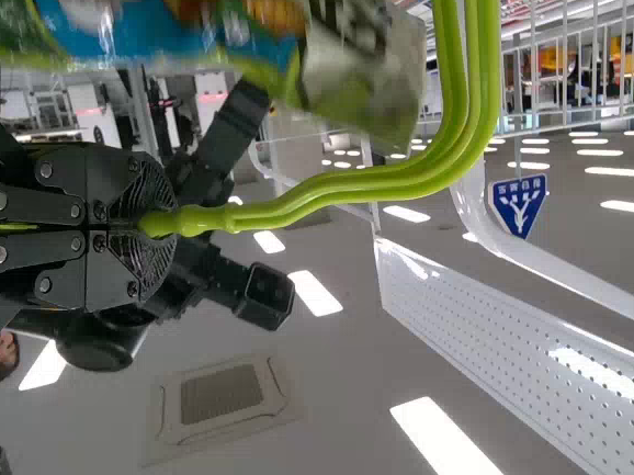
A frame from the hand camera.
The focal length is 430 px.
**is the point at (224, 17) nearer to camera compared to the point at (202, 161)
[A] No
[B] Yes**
B

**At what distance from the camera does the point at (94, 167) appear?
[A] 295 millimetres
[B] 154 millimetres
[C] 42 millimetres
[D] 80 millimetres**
B

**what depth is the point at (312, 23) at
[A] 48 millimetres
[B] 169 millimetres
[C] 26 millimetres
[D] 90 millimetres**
B

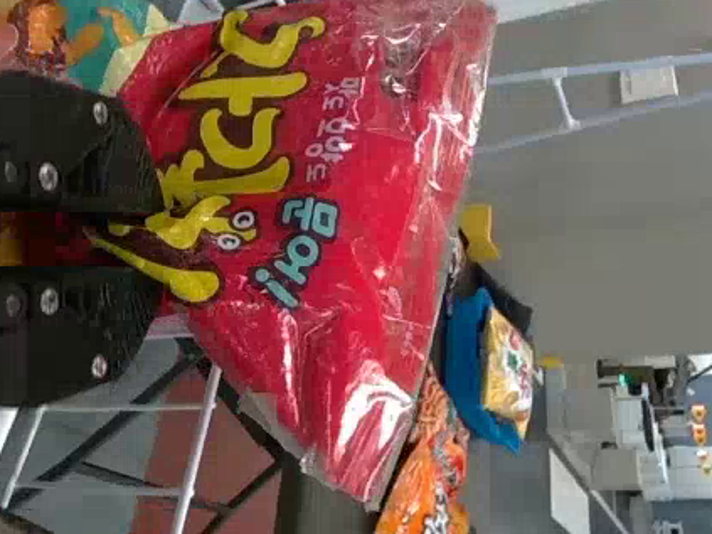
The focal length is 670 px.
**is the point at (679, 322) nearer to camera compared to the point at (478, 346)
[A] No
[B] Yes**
A

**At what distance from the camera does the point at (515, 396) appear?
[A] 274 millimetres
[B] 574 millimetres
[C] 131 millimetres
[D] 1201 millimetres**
D

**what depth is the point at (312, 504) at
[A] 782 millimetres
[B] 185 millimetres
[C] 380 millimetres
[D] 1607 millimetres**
A

